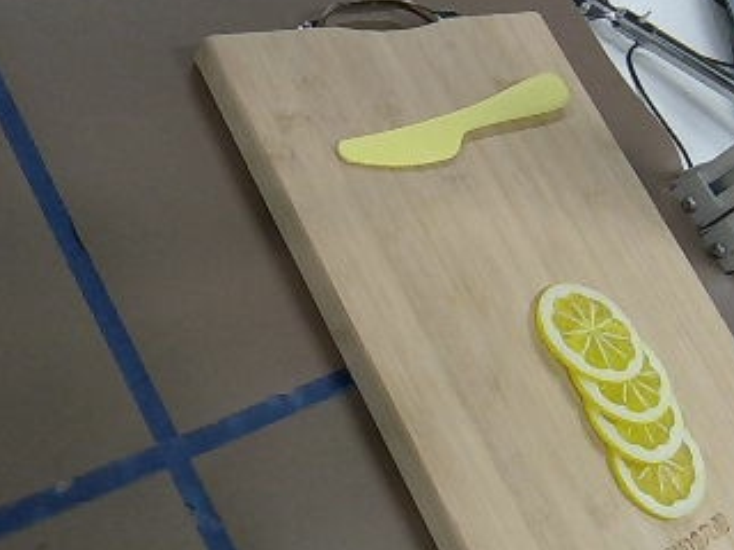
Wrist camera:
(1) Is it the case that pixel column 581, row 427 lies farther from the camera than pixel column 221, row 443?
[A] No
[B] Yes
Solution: [B] Yes
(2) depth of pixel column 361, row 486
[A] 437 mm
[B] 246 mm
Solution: [A] 437 mm
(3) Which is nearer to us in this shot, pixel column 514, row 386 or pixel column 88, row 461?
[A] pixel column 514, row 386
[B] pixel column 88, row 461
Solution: [B] pixel column 88, row 461
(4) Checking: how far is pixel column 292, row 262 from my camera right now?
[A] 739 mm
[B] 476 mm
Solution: [B] 476 mm
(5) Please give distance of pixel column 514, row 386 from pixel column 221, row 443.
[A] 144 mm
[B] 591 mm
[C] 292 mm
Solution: [A] 144 mm
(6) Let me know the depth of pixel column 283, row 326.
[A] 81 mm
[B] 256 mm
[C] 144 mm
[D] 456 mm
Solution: [D] 456 mm
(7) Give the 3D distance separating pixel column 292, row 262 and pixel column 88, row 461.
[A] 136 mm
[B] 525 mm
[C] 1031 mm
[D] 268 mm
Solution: [A] 136 mm
